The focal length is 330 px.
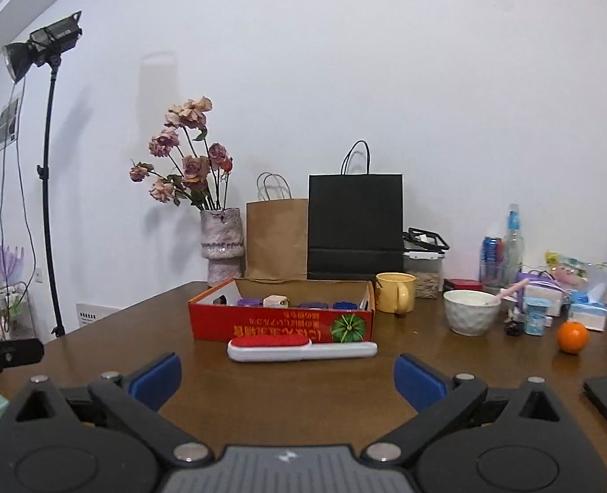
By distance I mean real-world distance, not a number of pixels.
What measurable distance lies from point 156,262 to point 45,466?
1231 mm

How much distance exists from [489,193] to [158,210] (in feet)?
3.636

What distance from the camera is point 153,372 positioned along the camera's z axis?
0.096 meters

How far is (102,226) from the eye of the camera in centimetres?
121.5

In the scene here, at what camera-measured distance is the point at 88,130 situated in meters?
1.189

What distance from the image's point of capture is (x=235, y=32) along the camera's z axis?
3.200 ft

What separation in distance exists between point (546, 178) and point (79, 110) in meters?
1.876

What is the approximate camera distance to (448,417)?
64 mm

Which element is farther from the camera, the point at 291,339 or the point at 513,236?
the point at 513,236

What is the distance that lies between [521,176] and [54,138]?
78.54 inches

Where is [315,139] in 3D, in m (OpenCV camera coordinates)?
(0.038, -0.323, 0.956)

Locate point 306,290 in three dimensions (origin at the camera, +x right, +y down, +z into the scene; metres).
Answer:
(0.007, 0.102, 0.750)

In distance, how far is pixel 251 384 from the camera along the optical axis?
41.5cm

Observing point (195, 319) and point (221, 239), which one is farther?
point (221, 239)

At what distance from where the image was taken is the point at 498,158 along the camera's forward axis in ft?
2.683

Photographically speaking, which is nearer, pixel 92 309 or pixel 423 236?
pixel 423 236

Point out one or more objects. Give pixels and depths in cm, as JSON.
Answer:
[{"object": "red cardboard box", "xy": [282, 324], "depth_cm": 53.2}, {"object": "white-handled red lint brush", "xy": [301, 349], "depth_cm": 48.0}]

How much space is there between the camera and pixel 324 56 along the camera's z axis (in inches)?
36.04
